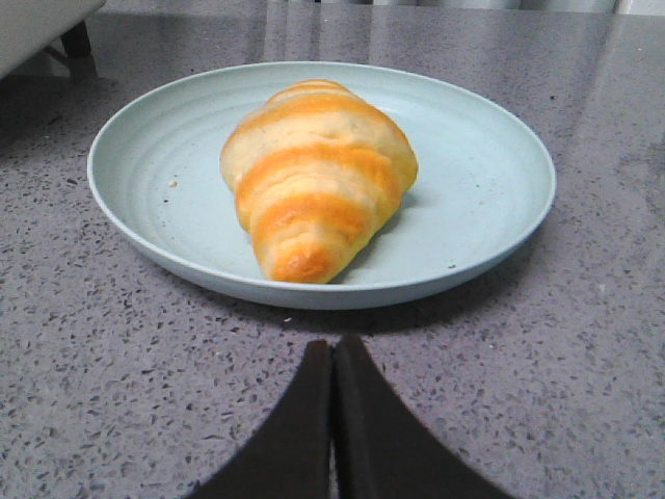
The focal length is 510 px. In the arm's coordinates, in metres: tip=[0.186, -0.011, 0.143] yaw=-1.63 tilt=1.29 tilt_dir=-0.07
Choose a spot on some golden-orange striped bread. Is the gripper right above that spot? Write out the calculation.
Golden-orange striped bread: pixel (313, 177)
Spot straight below the gripper: (337, 477)
Error right in the picture ≈ -0.008 m
Error up in the picture ≈ 0.095 m
Picture right, in the arm's axes = (cos(yaw), sin(yaw)) = (cos(-1.63), sin(-1.63)) = (-0.059, -0.998)
Picture up, in the arm's axes = (-sin(yaw), cos(yaw)) = (0.998, -0.059)
Move = error right * picture right + error up * picture up = -0.008 * (-0.059, -0.998) + 0.095 * (0.998, -0.059) = (0.095, 0.002) m
New position = tip + move = (0.186, -0.011) + (0.095, 0.002) = (0.281, -0.009) m
Length of the move = sqrt(0.095^2 + 0.002^2) = 0.095 m
Lined up (within 0.02 m)? 0.095 >= 0.02, so no
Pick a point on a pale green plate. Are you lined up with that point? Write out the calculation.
Pale green plate: pixel (488, 208)
Spot straight below the gripper: (337, 477)
Error right in the picture ≈ 0.074 m
Error up in the picture ≈ 0.124 m
Picture right, in the arm's axes = (cos(yaw), sin(yaw)) = (cos(-1.63), sin(-1.63)) = (-0.059, -0.998)
Picture up, in the arm's axes = (-sin(yaw), cos(yaw)) = (0.998, -0.059)
Move = error right * picture right + error up * picture up = 0.074 * (-0.059, -0.998) + 0.124 * (0.998, -0.059) = (0.119, -0.081) m
New position = tip + move = (0.186, -0.011) + (0.119, -0.081) = (0.305, -0.092) m
Length of the move = sqrt(0.119^2 + (-0.081)^2) = 0.144 m
Lined up (within 0.02 m)? 0.144 >= 0.02, so no
